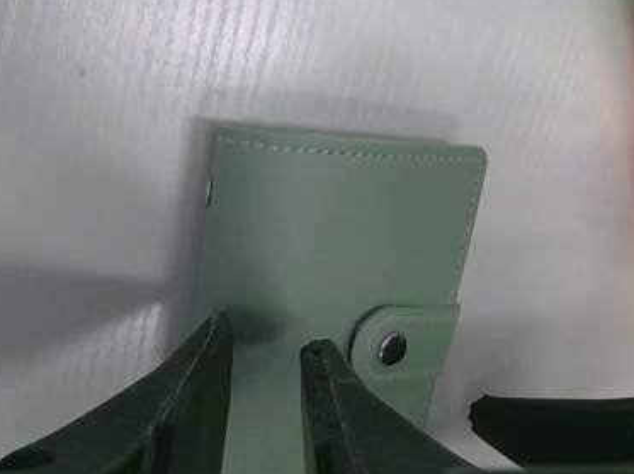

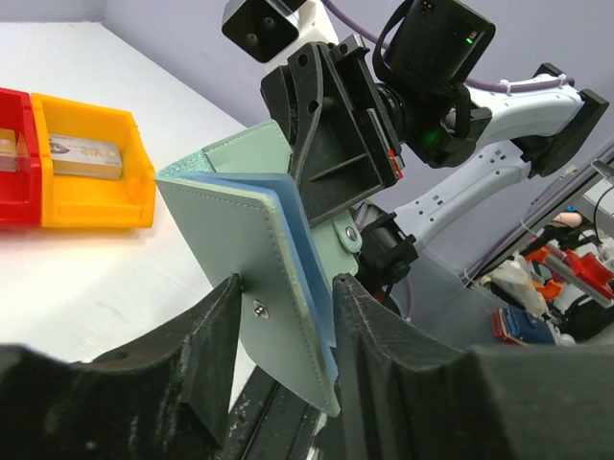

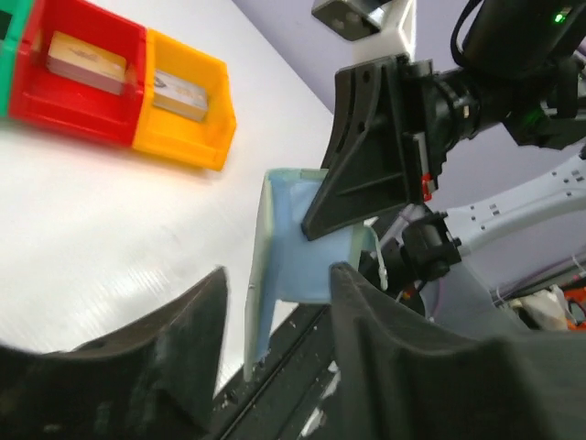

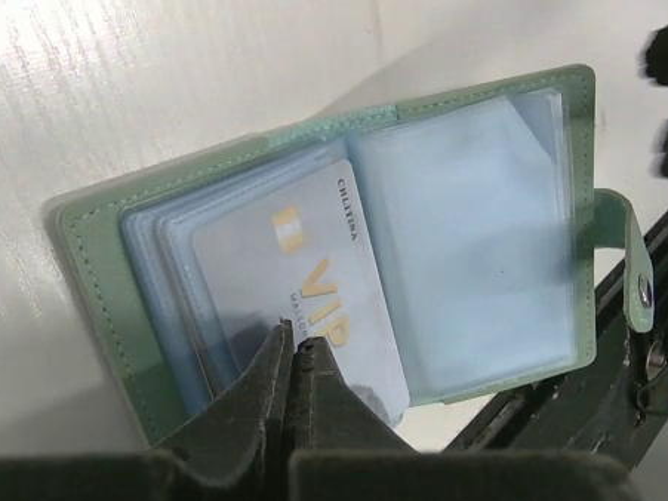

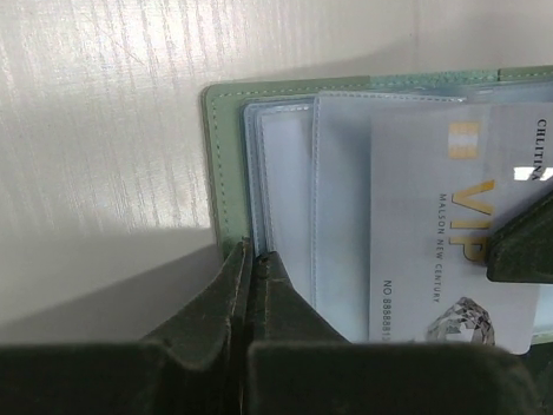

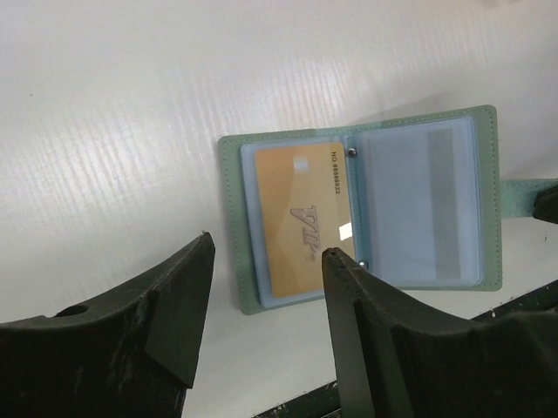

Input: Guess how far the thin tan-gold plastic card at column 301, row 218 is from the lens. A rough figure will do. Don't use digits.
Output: Twenty centimetres
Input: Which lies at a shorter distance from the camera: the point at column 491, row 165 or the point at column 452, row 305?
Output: The point at column 491, row 165
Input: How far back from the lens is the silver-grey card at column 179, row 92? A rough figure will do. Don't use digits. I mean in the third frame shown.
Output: Fifty-three centimetres
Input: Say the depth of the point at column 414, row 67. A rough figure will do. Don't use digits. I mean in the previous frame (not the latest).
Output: Twenty centimetres
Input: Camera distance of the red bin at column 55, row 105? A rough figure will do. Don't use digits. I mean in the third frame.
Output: Thirty-eight centimetres
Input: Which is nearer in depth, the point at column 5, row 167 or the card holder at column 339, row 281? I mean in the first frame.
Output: The point at column 5, row 167
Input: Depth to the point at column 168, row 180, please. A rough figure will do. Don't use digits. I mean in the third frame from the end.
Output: Fourteen centimetres
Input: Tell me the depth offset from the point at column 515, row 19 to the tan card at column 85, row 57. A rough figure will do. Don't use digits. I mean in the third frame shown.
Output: Twenty-four centimetres
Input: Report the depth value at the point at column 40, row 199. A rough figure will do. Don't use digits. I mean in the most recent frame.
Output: Seventeen centimetres
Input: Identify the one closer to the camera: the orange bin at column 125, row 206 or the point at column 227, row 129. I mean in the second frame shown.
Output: The orange bin at column 125, row 206
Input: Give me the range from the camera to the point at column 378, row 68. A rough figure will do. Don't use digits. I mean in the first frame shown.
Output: Seventeen centimetres
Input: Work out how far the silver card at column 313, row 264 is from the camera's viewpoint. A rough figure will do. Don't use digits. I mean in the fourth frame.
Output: Sixteen centimetres
